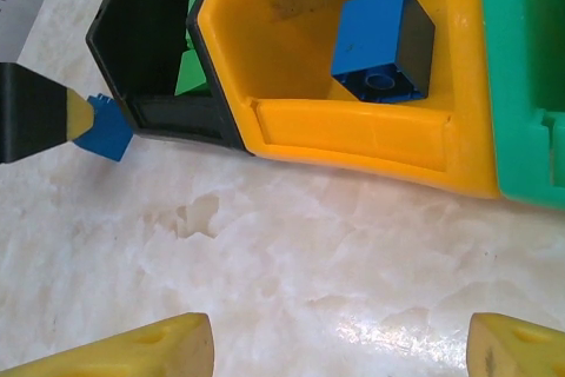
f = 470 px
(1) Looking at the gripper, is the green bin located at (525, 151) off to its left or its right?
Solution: right
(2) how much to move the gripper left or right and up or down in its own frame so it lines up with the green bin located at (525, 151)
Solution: right by 51 mm, up by 20 mm
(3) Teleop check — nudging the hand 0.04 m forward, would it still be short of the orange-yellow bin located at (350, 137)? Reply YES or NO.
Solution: YES
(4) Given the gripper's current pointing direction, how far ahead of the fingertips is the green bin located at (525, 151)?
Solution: 46 mm
